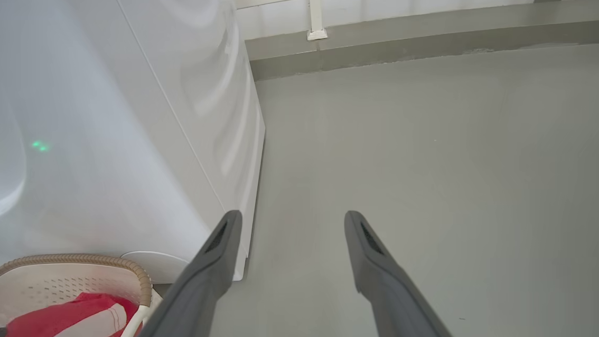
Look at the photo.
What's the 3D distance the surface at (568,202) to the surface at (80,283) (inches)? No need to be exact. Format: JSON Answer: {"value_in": 32}
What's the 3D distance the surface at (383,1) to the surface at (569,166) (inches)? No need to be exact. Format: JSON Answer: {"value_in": 30}
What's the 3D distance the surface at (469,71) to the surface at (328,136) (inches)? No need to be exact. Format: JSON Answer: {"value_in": 19}
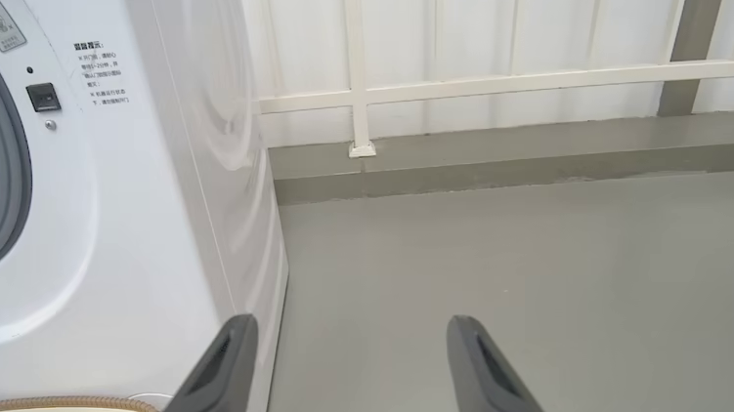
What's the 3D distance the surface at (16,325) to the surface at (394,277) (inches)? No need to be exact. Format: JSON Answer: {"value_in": 23}
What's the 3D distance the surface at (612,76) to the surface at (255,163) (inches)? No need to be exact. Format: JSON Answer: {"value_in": 37}
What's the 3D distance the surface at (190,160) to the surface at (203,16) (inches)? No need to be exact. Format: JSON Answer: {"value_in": 7}
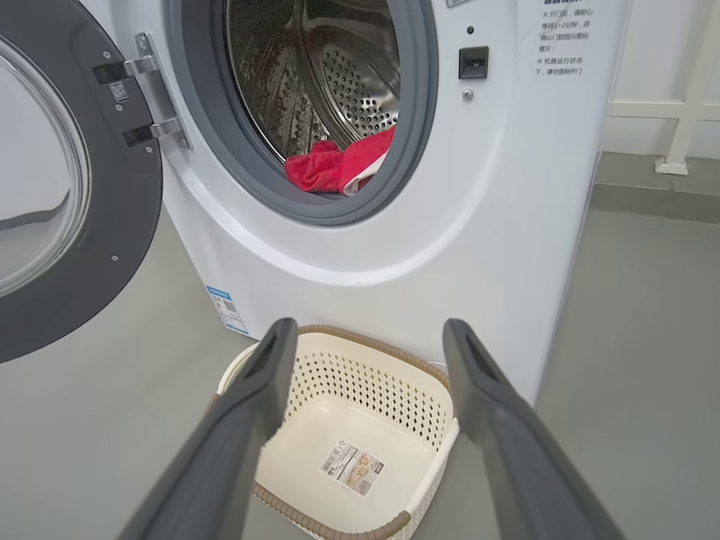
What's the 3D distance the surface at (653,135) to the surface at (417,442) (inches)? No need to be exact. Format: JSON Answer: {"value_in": 37}
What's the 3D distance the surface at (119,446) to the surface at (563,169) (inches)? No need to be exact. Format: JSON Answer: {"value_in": 28}
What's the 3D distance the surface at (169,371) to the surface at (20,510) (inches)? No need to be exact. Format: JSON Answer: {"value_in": 11}
